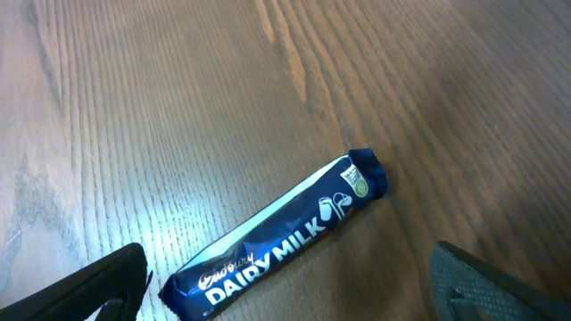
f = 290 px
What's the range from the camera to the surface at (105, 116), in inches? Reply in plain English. Looking through the camera, the surface at (105, 116) is about 9.1 in away.
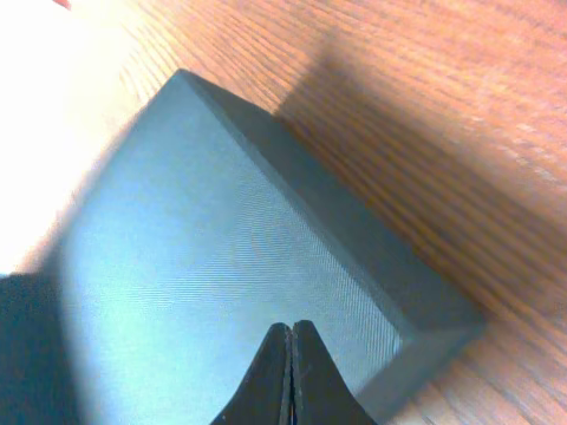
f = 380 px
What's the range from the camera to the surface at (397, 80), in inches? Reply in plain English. Looking through the camera, the surface at (397, 80) is about 8.7 in away.
